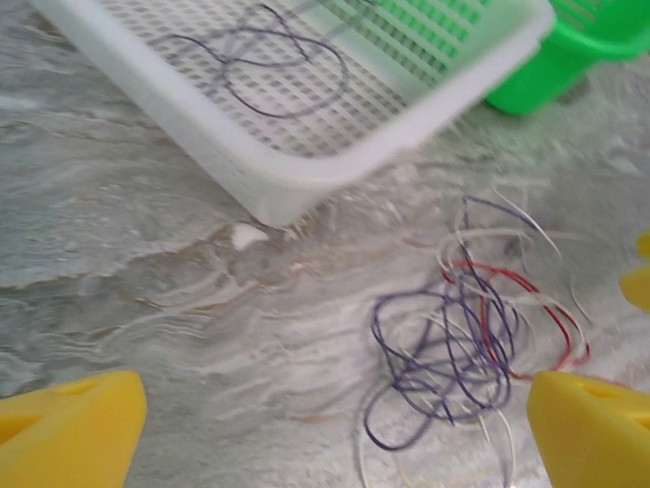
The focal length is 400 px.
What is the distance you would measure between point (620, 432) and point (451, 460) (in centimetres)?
16.6

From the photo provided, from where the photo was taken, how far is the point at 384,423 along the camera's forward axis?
8.29 inches

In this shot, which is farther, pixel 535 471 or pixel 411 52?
pixel 411 52

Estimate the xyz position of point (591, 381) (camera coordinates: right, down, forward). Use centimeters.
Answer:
(5.5, 2.9, 8.3)

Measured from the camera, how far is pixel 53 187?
0.767ft

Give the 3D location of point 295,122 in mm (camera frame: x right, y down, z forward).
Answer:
(-26, -91, 296)

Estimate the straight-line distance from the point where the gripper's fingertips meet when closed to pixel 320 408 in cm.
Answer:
12.5

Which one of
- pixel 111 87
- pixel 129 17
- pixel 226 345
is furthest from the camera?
pixel 129 17

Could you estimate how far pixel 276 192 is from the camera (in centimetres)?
18.8

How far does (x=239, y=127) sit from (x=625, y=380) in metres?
0.284

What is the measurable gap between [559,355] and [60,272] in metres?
0.301

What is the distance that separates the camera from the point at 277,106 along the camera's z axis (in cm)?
30.0

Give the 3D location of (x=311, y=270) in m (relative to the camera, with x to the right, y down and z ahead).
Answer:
(-0.011, 0.016, 0.246)

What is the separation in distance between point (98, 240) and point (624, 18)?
535 millimetres

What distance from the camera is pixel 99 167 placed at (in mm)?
247

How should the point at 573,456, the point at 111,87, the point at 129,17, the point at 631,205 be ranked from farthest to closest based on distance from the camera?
the point at 631,205
the point at 129,17
the point at 111,87
the point at 573,456

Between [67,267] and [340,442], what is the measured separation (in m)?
0.172

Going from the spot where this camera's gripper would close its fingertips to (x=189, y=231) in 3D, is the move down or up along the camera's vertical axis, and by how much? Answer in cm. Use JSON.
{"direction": "up", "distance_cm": 4.3}

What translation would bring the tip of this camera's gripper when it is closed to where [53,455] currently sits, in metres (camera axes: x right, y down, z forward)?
(-0.048, 0.000, -0.027)

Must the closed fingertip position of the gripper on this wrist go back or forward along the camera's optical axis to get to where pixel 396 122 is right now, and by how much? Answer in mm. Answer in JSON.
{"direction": "forward", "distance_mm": 78}

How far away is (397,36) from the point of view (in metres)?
0.333

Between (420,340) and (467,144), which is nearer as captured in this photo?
(420,340)

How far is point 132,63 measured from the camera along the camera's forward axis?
15.3cm

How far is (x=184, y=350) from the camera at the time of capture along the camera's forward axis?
0.206m

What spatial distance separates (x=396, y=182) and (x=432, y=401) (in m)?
0.154

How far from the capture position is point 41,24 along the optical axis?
0.969 feet
